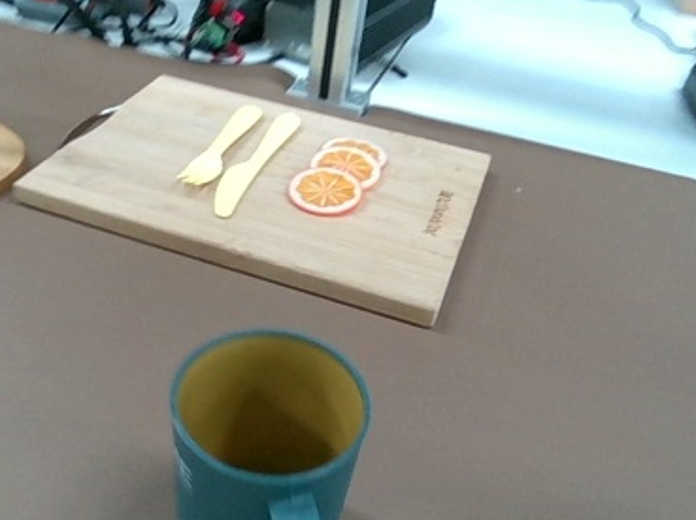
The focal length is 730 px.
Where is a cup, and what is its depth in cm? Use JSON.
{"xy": [270, 406], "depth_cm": 33.9}
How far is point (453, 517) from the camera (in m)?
0.37
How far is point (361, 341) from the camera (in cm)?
47.0
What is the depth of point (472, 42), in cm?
93.1
